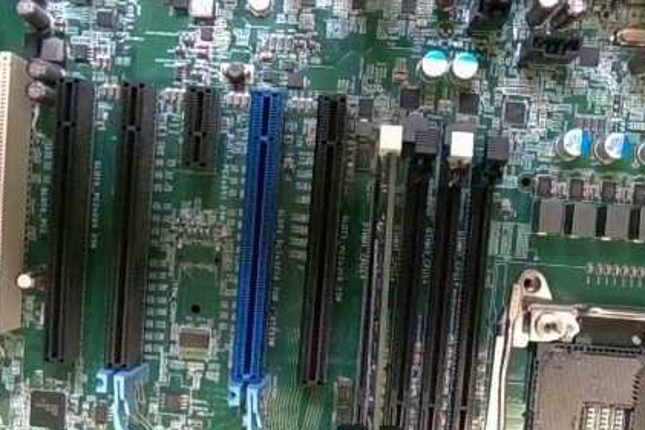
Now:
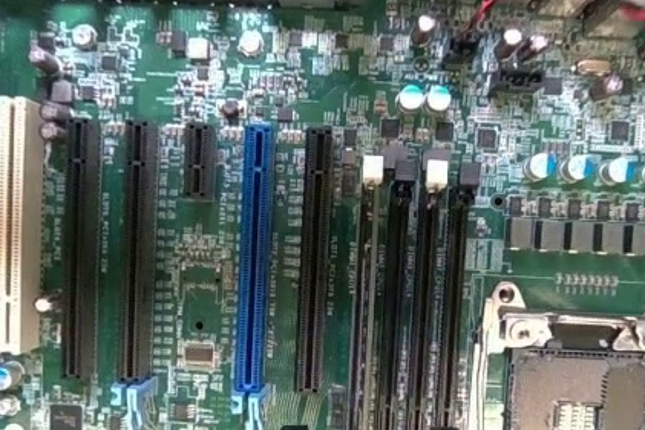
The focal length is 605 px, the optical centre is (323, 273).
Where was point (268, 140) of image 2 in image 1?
[277, 106]
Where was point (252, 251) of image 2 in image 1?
[255, 229]
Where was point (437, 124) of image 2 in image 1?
[461, 96]
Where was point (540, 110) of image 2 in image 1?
[574, 83]
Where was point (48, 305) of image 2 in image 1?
[30, 281]
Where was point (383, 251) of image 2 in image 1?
[399, 233]
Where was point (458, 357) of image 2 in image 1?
[478, 351]
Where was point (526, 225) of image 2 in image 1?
[556, 208]
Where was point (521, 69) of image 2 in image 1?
[556, 36]
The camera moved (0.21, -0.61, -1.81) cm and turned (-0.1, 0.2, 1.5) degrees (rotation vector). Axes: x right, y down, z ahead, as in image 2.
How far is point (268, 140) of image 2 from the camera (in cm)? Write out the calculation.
Match in image 1: (277, 106)
Lens distortion: small
Without the rotation = (277, 106) rotated by (0.1, -0.2, -1.5) degrees = (270, 106)
Shift in y = 106 − 140 = -34 px
Pixels from centre = 106 − 273 = -167 px
Depth = (focal length × move down − pixels from centre × move ahead) ÷ shift = (605 × (-0.61) − (-167) × (-1.81)) ÷ (-34) = (-369.05 − 302.27) ÷ (-34) = -671.32 ÷ (-34) = 19.7 cm
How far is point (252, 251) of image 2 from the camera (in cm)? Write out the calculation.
Match in image 1: (255, 229)
Lens distortion: small
Without the rotation = (255, 229) rotated by (0.1, -0.2, -1.5) degrees = (252, 230)
Shift in y = 230 − 251 = -21 px
Pixels from centre = 230 − 273 = -43 px
Depth = (focal length × move down − pixels from centre × move ahead) ÷ shift = (605 × (-0.61) − (-43) × (-1.81)) ÷ (-21) = (-369.05 − 77.83) ÷ (-21) = -446.88 ÷ (-21) = 21.3 cm
